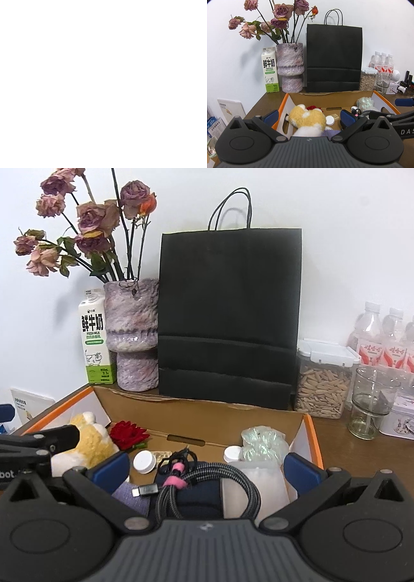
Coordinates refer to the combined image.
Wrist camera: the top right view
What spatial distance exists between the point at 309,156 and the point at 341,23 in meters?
0.569

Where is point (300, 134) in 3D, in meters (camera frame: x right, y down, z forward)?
(-0.018, 0.099, 0.180)

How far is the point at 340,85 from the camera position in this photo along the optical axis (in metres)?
0.442

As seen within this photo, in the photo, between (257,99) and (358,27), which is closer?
(358,27)

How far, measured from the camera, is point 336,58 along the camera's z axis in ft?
1.319

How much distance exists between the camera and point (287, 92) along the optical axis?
1.549 ft

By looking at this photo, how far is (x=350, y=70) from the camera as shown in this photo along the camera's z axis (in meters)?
0.412

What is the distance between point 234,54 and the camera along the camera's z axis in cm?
51.2

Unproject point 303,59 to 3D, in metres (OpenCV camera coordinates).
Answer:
(-0.031, -0.135, 0.473)

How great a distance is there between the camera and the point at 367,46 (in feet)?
1.524

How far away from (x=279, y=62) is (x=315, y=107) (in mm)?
257

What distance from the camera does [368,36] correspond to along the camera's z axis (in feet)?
1.438

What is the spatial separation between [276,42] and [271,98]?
0.261m

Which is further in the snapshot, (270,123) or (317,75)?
(317,75)

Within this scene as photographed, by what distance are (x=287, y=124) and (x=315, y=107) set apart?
0.107m

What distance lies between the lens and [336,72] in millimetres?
424

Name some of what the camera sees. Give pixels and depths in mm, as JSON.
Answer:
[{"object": "fuzzy yellow-white plush toy", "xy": [309, 119], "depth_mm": 202}]

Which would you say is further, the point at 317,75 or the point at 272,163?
the point at 317,75
